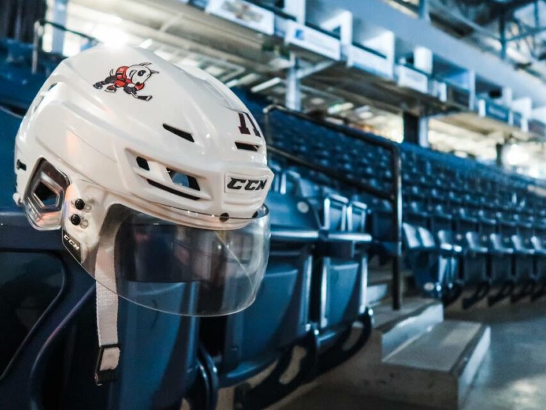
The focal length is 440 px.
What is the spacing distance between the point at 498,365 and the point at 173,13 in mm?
7494

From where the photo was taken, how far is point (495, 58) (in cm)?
1392

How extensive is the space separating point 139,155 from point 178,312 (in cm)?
24

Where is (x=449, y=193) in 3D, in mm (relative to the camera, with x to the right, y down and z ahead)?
(2161, -137, 5529)

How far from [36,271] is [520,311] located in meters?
3.91

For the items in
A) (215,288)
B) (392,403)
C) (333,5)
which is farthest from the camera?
(333,5)

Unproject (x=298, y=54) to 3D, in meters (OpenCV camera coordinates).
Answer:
(0.52, -3.08, 9.08)

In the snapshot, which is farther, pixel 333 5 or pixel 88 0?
pixel 333 5

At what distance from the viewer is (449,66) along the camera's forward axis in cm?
1236

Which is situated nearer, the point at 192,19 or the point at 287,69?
the point at 192,19

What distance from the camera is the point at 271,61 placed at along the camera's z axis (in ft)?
32.7

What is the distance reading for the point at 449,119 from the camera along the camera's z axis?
14361mm

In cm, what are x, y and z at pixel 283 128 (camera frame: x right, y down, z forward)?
(15, -116, 677)

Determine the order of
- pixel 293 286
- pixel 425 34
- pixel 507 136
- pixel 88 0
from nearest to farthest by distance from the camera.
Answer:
pixel 293 286
pixel 88 0
pixel 425 34
pixel 507 136

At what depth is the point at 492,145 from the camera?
18.0m

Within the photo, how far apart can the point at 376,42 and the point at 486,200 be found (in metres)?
6.01

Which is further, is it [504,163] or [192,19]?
[504,163]

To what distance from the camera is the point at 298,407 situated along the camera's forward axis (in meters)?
1.48

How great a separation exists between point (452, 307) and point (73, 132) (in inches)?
137

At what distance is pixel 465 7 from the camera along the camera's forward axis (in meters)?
14.7

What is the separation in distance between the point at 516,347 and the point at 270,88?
10.7 metres

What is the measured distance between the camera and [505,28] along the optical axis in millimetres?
15164

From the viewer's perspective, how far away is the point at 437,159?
30.6 feet
